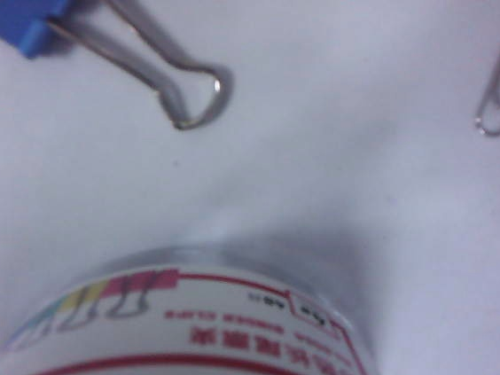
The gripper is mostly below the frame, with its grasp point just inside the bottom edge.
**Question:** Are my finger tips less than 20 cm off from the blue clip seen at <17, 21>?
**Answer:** Yes

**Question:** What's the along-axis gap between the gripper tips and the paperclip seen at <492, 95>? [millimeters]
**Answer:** I'd say 25 mm.

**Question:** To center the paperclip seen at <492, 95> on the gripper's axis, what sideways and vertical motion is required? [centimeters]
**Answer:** Go 6.1 cm right and 5.8 cm up.

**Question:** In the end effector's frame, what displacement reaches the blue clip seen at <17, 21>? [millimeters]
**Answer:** The gripper should go 33 mm left, 73 mm up and 17 mm forward.

